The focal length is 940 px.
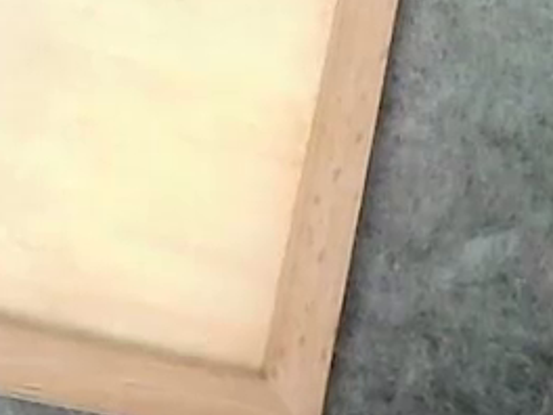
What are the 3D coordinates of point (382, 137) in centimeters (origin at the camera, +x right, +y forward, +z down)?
(2.0, 18.1, -1.3)

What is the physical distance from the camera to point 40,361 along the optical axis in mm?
153

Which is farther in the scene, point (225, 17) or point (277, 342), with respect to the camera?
point (225, 17)

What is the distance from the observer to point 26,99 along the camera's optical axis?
171 mm

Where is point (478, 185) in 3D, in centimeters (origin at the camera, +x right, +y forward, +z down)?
(3.9, 18.0, -0.5)

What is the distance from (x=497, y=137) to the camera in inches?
7.25

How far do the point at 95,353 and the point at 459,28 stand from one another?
95 millimetres

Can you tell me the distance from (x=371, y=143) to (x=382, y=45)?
0.019m

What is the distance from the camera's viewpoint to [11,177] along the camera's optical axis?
166 millimetres

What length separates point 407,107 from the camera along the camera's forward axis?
0.601ft

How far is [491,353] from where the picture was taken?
0.170 meters

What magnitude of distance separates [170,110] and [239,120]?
0.012 m

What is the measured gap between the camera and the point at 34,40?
0.572 ft

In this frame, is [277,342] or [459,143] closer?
[277,342]

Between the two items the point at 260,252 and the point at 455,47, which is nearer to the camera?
the point at 260,252

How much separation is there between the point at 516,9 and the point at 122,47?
3.08 inches

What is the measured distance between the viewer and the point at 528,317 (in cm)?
17.3

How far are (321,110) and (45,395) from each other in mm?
70

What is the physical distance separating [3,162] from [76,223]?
1.5 centimetres

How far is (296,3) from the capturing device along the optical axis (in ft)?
0.608

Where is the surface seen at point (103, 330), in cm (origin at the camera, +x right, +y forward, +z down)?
(-2.8, 16.0, 2.0)
